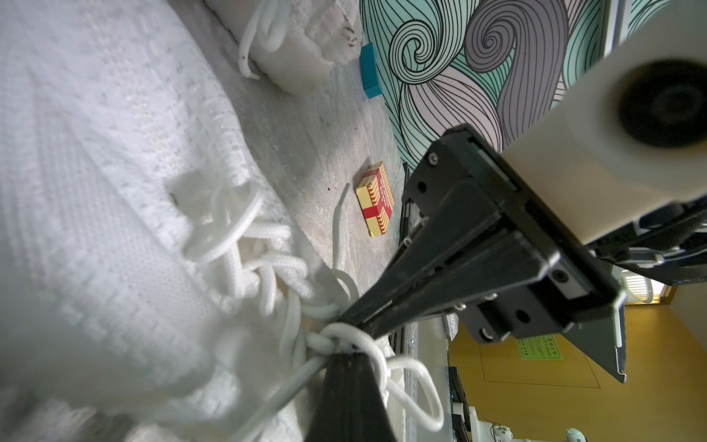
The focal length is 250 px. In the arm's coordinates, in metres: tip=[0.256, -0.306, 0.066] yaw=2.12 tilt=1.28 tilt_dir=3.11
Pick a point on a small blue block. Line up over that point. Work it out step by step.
Small blue block: at (369, 74)
Where the gripper would land: (349, 365)
Offset right in the image ≈ 0.157 m
Offset up in the image ≈ 0.400 m
Image right, in the arm's axes = (cos(yaw), sin(yaw)) = (cos(2.12), sin(2.12)) = (-0.522, 0.853)
Image up, in the arm's axes = (-sin(yaw), cos(yaw)) = (-0.853, -0.522)
Move = offset right × image right + offset up × image up = 0.157 × (-0.522, 0.853) + 0.400 × (-0.853, -0.522) = (-0.423, -0.075) m
Target = tip + move = (0.256, -0.306) + (-0.423, -0.075) = (-0.167, -0.381) m
Length of the move = √((-0.423)² + (-0.075)²) = 0.430 m
Lined up already (within 0.02 m)? 0.430 ≥ 0.02, so no
